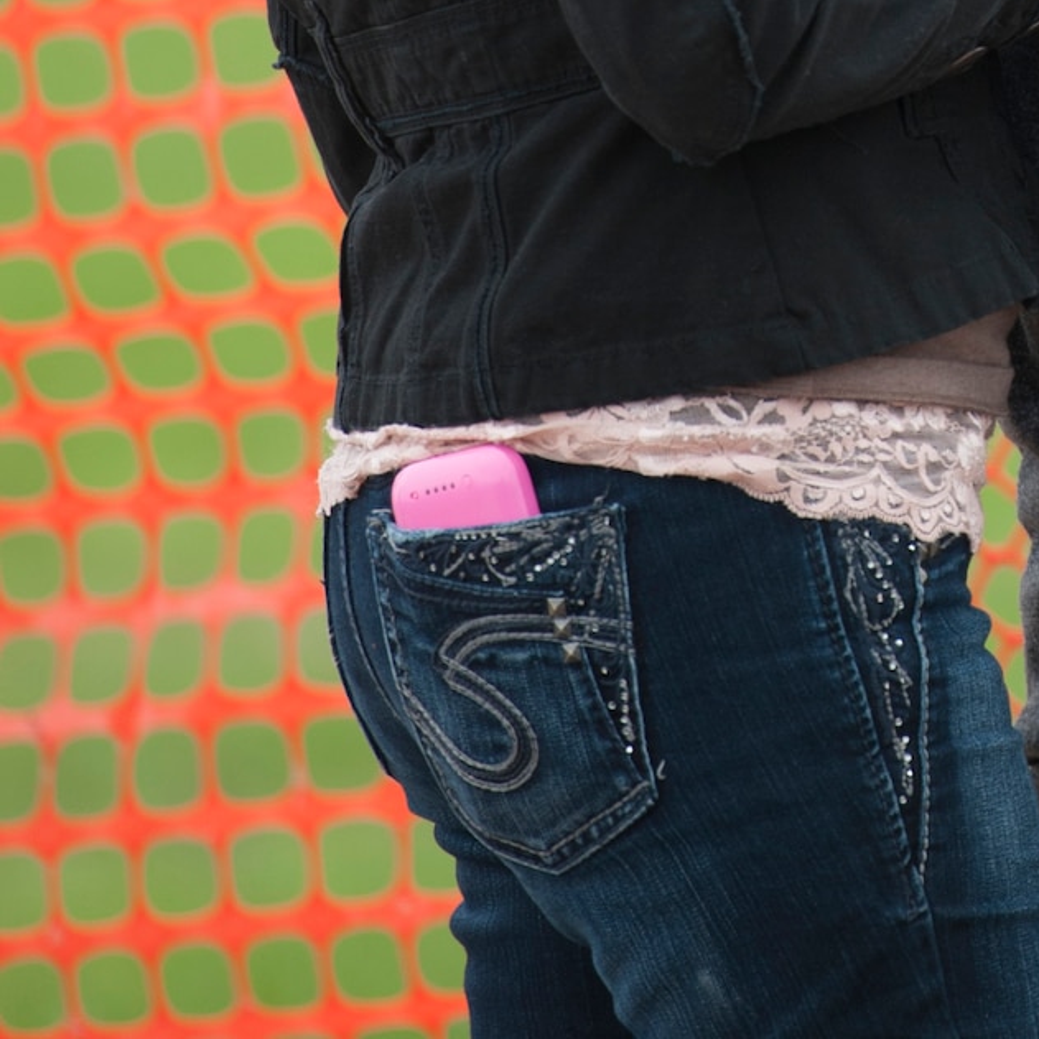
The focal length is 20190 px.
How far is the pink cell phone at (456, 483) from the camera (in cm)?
771.3
